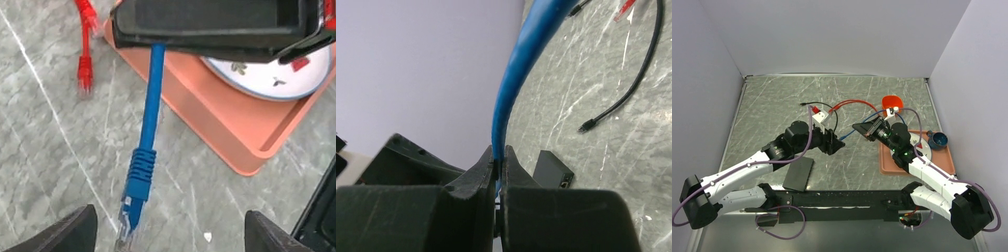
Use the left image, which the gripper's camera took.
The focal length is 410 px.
1. How far forward must the end effector still travel before its fingertips draw even with the salmon tray seen at (238, 132)? Round it.
21 centimeters
2. The salmon tray seen at (238, 132) is on the left or the right of the end effector?
right
